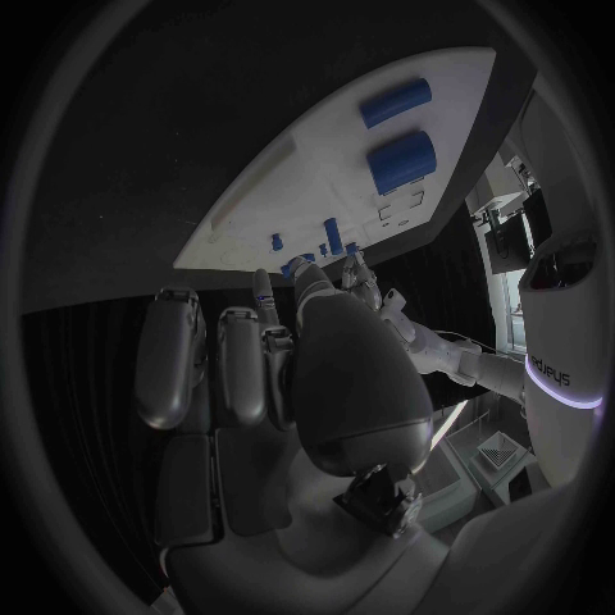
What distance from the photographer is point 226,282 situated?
0.38 m

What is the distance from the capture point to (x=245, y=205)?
141mm

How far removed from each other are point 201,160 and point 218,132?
0.03 metres

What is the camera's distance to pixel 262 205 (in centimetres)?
15.1

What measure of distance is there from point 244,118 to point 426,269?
145.6cm

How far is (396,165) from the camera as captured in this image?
12.3 centimetres

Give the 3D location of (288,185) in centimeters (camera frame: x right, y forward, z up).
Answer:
(-1.2, 13.7, 8.5)

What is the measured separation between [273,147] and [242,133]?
0.082 ft

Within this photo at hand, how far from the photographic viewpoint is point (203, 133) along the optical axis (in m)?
0.09

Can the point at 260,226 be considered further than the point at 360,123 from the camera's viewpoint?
Yes

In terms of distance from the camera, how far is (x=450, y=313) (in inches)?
44.83

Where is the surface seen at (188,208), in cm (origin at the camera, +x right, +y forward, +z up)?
(-11.5, 14.3, 8.0)

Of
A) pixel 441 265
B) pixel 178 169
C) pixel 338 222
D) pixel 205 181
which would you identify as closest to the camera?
pixel 178 169

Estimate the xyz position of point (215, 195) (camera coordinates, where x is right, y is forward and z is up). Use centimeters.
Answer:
(-8.4, 14.4, 8.7)

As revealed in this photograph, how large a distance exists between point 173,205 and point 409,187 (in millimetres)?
265

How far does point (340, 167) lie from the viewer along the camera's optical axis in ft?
0.49

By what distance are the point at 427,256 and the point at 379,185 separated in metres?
1.33

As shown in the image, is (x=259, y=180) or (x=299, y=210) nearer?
(x=259, y=180)

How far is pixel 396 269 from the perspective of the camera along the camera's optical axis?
1133 millimetres

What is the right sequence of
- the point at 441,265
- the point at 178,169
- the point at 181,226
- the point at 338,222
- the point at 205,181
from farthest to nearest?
the point at 441,265, the point at 338,222, the point at 181,226, the point at 205,181, the point at 178,169

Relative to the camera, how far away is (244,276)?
385mm

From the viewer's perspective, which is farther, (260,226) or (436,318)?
(436,318)

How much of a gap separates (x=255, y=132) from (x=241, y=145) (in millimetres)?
14
